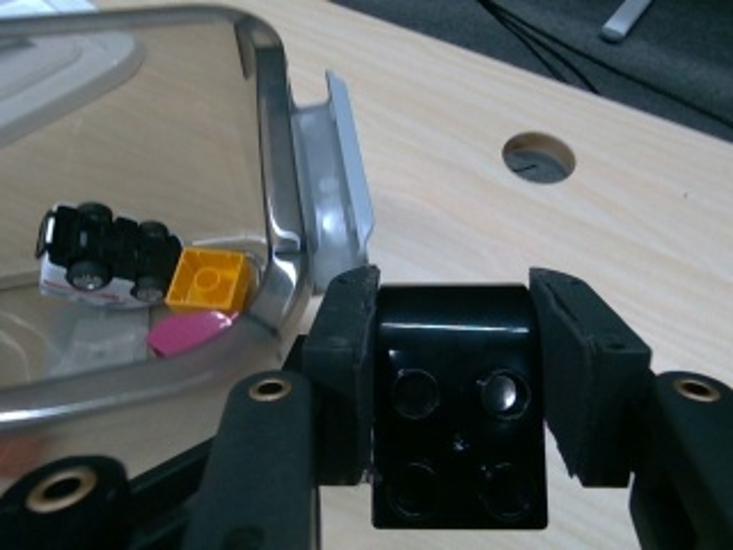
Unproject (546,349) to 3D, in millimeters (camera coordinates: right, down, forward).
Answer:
(31, 13, 83)

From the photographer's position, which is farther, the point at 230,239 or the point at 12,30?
the point at 230,239

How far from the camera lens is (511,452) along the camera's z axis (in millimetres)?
85

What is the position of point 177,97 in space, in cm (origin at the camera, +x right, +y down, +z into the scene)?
(-8.4, -7.9, 23.0)

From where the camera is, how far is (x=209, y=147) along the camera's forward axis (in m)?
0.256

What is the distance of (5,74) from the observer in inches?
8.57

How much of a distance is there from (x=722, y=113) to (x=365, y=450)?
62.59 inches

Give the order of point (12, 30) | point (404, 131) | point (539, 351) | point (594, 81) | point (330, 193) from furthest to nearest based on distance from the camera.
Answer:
point (594, 81) > point (404, 131) > point (12, 30) > point (330, 193) > point (539, 351)

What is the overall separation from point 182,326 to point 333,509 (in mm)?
113

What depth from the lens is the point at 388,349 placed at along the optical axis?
0.287 ft

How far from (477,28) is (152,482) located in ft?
5.451

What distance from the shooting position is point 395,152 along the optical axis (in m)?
0.339

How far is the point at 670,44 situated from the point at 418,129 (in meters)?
1.507

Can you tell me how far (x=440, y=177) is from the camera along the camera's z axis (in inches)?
12.75

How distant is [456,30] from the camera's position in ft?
4.871

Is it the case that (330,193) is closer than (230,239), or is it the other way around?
(330,193)

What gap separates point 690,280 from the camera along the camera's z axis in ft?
0.891

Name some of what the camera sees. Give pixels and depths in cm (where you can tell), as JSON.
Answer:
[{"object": "clear plastic bin", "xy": [271, 182]}, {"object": "black studded brick", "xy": [454, 402], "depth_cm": 8.6}, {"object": "pink brick", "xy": [188, 335]}, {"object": "small toy car", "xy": [104, 250], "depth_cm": 24.8}, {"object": "orange brick", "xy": [207, 278], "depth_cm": 26.2}]
